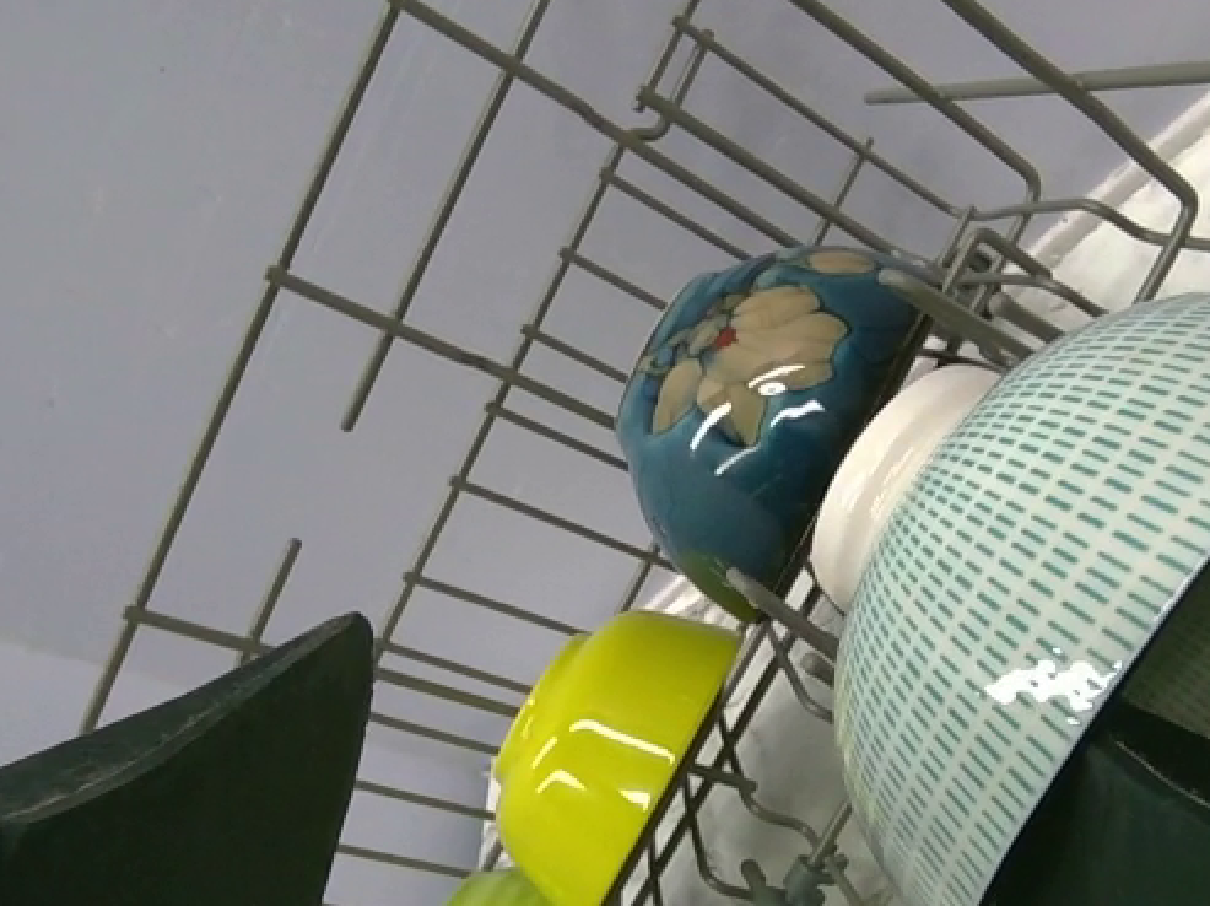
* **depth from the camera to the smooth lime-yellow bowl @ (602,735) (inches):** 11
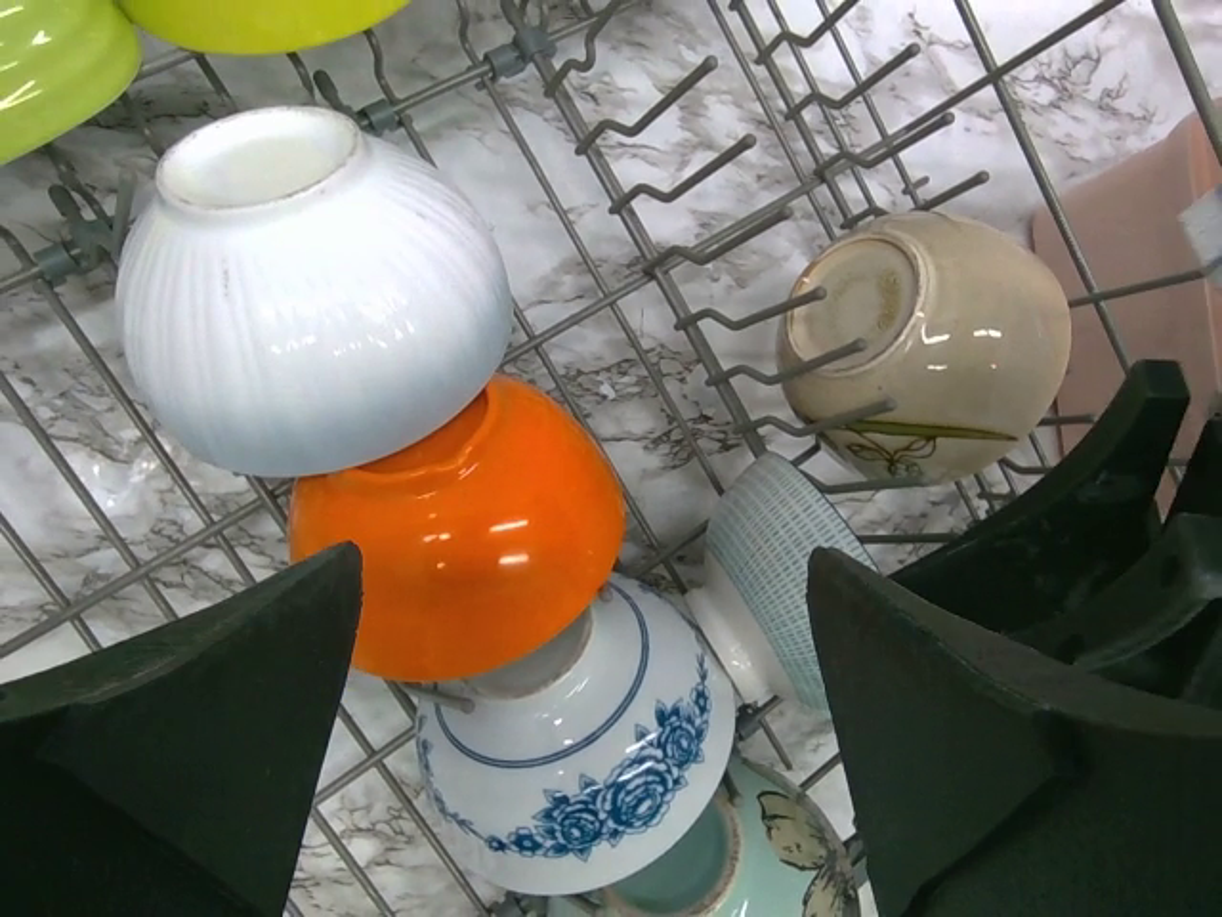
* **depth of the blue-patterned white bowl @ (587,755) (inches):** 9
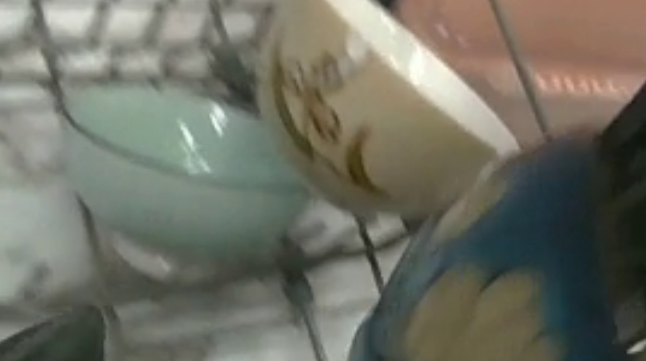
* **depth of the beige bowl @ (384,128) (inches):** 14
